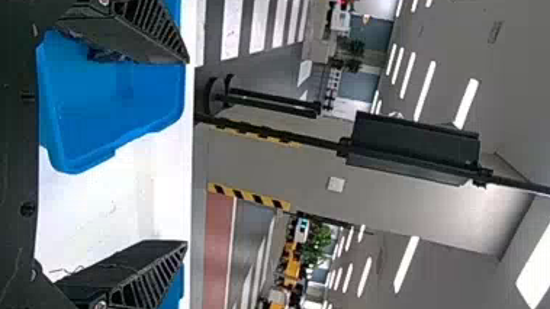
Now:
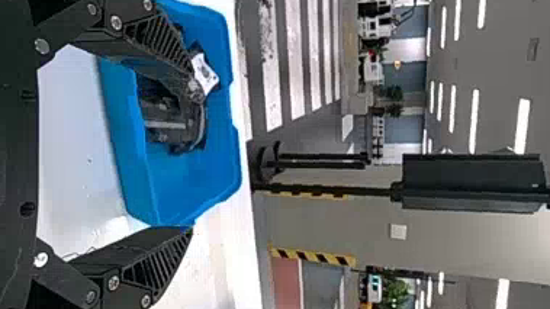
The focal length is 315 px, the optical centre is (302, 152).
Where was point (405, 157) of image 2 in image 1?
[359, 114]
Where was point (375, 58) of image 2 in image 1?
[345, 7]
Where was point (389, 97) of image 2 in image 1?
[350, 51]
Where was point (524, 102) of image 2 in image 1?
[473, 82]
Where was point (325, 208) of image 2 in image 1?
[270, 151]
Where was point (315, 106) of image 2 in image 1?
[276, 43]
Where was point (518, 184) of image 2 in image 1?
[454, 158]
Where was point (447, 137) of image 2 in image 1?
[397, 101]
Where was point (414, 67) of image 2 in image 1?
[381, 25]
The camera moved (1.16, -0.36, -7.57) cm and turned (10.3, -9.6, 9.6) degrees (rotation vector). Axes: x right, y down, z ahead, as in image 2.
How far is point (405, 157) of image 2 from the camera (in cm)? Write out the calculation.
Match in image 1: (359, 114)
Lens distortion: small
Without the rotation = (359, 114) rotated by (-10.3, 9.6, -9.6) degrees = (412, 156)
Disparity in x = 412 - 405 = 7 px, too small to triangulate
Estimated depth ≈ 183.7 cm
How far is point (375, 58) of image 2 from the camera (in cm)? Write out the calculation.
Match in image 1: (345, 7)
Lens distortion: small
Without the rotation = (345, 7) rotated by (-10.3, 9.6, -9.6) degrees = (376, 59)
Disparity in x = 376 - 375 = 1 px, too small to triangulate
Estimated depth ≈ 965.0 cm
